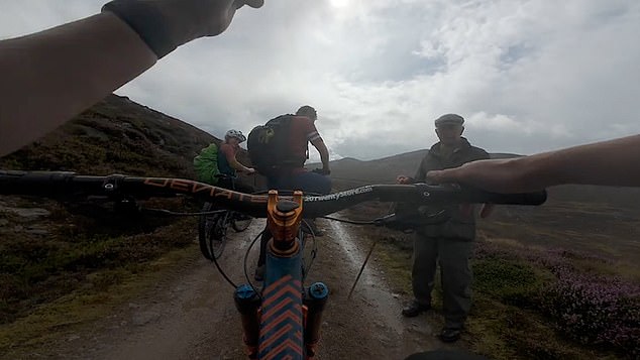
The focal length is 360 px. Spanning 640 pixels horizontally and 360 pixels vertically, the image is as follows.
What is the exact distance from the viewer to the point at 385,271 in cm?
987

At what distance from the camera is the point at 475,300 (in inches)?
307

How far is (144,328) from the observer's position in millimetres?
5730

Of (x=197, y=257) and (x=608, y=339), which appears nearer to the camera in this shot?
(x=608, y=339)

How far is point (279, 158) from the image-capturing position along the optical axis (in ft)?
19.0

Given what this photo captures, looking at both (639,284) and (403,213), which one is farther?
(639,284)

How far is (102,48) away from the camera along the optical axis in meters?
0.72

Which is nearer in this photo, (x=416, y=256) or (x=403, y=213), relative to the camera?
(x=403, y=213)

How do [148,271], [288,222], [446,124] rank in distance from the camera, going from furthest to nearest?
[148,271] → [446,124] → [288,222]

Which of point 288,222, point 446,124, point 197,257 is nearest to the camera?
point 288,222

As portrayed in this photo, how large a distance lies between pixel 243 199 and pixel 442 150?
17.9ft

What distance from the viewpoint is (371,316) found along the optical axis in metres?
6.84

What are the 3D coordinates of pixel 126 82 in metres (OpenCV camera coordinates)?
(-0.44, -0.22, 0.82)

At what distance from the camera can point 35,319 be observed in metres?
5.66

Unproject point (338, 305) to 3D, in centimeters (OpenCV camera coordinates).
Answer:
(37, 249, 711)

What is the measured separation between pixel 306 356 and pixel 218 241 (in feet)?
26.4

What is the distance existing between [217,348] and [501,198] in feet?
15.8

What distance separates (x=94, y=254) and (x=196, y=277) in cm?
272

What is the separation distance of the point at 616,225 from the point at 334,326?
46.7 meters

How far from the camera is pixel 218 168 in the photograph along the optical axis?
9.95 meters

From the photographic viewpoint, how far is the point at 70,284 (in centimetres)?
709

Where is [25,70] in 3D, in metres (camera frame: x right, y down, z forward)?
(-0.50, -0.19, 0.61)

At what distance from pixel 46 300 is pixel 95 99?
764cm
